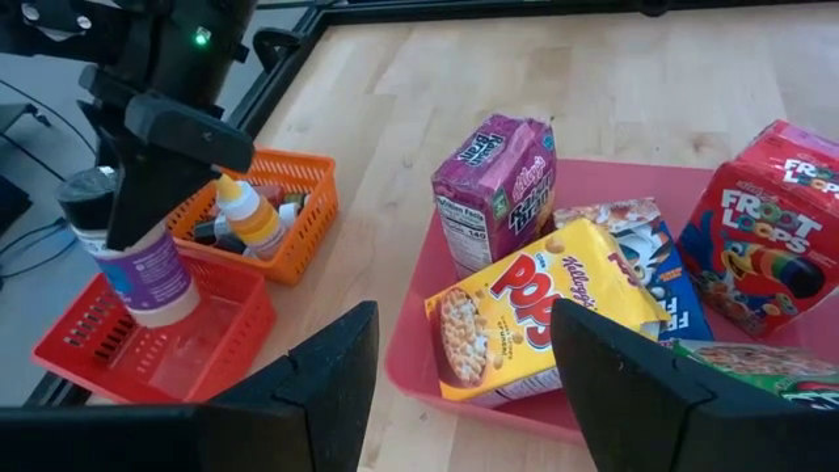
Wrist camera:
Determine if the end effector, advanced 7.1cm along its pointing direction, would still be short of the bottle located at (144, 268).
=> yes
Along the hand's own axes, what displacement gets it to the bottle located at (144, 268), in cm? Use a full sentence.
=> Measured from the fingertips in the gripper's own frame, the bottle located at (144, 268) lies 18.6cm to the left, 5.1cm down and 14.6cm forward.
